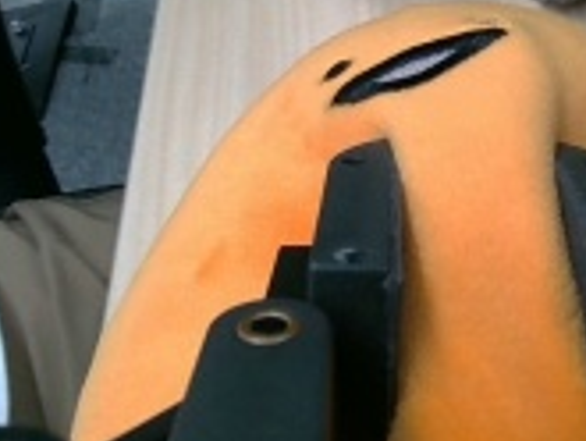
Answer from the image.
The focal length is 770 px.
<question>Next, the distance between the point at x=545, y=140 and the point at x=293, y=240. Use meters. Round it. Return JSON.</question>
<answer>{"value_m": 0.04}</answer>
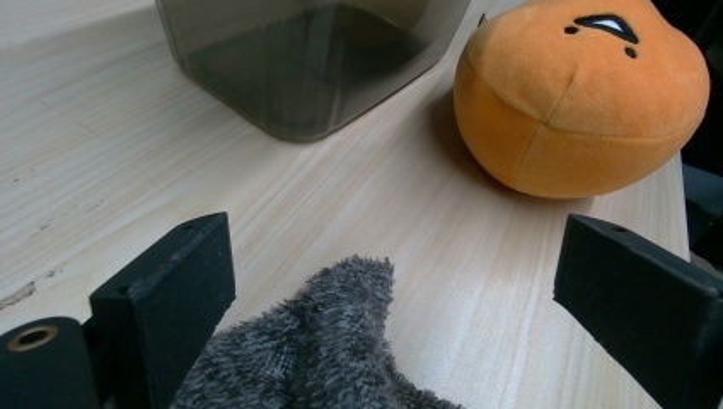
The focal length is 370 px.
<question>Next, the distance between the point at x=480, y=210 and the point at x=508, y=34. Use meters. Round it. Return JSON.</question>
<answer>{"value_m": 0.09}</answer>
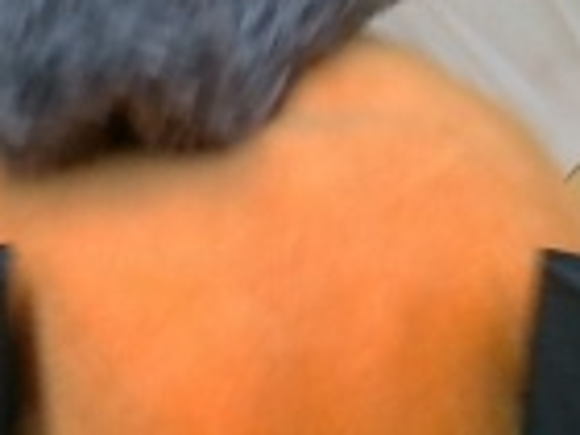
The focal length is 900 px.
<question>Next, the distance between the point at x=258, y=217 and the point at x=403, y=283. Use meters. Round it. Return JSON.</question>
<answer>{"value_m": 0.02}</answer>
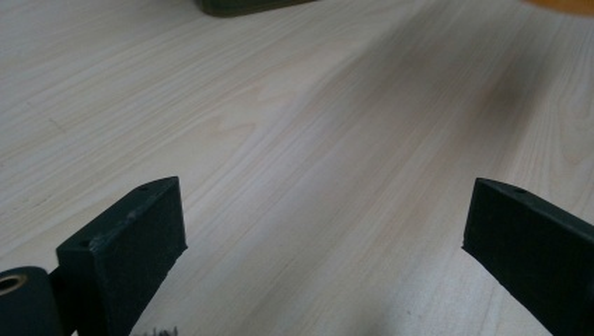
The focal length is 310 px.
<question>Next, the distance between the point at x=486, y=318 and the point at x=468, y=146. Use meters. Round it. Return JSON.</question>
<answer>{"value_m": 0.10}</answer>
